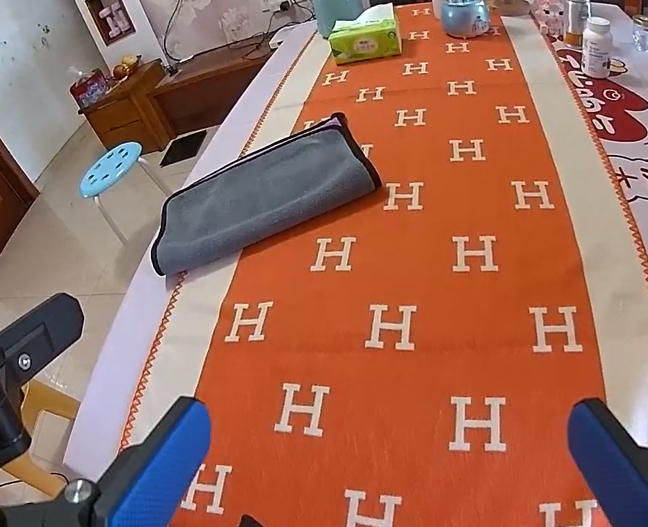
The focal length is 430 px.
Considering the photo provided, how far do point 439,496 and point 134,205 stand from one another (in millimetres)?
2327

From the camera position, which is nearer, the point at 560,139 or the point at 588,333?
the point at 588,333

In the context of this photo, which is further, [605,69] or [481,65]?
[481,65]

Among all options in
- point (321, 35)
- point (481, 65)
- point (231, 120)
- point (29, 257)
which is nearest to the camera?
point (481, 65)

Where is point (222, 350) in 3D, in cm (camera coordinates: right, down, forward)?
(-10.6, 8.8, 42.5)

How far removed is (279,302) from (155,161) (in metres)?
2.368

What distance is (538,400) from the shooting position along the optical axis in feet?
0.967

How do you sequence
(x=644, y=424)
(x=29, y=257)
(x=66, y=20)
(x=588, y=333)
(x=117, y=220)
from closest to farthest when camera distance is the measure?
(x=644, y=424)
(x=588, y=333)
(x=117, y=220)
(x=29, y=257)
(x=66, y=20)

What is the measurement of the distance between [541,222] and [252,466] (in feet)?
1.221

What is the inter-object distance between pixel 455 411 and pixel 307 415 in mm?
126

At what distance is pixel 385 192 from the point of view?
50.2cm

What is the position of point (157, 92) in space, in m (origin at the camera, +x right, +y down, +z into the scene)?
(-1.065, -1.052, 2.356)

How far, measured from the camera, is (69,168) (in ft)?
9.951

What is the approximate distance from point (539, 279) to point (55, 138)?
13.318 ft

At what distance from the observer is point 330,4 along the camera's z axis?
837 millimetres

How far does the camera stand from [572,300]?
0.339m

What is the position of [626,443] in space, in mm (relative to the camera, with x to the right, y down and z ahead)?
(66, 40, 70)

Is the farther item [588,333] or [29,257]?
[29,257]

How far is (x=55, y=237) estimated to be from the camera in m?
2.376

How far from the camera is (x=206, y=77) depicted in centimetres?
224.2

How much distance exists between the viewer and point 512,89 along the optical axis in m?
0.584

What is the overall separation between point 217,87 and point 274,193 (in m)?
2.052

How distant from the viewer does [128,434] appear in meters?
0.392
